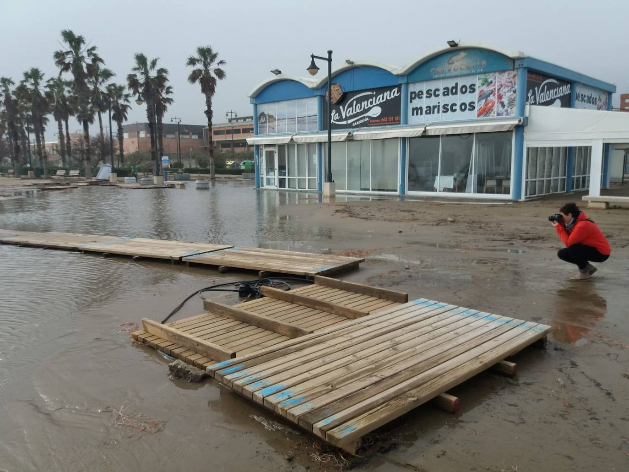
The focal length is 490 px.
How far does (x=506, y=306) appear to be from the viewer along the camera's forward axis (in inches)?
246

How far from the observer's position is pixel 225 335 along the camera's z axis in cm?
532

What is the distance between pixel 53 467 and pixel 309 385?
5.85ft

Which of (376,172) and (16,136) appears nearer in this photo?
(376,172)

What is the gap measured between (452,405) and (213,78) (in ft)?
151

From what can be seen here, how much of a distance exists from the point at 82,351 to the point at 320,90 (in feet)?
79.7

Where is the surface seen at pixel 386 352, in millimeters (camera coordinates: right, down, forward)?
(641, 1044, 4398)

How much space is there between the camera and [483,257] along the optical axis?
9.23 m

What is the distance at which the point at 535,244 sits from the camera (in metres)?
10.5

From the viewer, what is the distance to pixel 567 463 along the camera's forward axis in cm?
305

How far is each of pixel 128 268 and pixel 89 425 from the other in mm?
5973

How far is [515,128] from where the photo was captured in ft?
65.3

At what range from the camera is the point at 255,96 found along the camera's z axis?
31.3m

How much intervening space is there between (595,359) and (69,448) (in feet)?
14.7

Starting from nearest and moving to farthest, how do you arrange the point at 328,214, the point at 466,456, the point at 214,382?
the point at 466,456
the point at 214,382
the point at 328,214

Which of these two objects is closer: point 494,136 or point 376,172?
point 494,136

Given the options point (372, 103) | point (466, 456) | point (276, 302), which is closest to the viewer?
point (466, 456)

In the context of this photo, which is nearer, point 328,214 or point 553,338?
point 553,338

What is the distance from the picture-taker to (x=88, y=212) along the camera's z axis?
19562 mm

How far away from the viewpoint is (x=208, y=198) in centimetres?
2547

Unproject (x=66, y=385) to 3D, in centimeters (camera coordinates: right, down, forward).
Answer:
(-219, 132, 436)

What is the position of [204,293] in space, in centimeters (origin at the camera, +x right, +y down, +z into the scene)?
(-164, 86, 736)

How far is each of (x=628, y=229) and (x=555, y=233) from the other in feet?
6.01
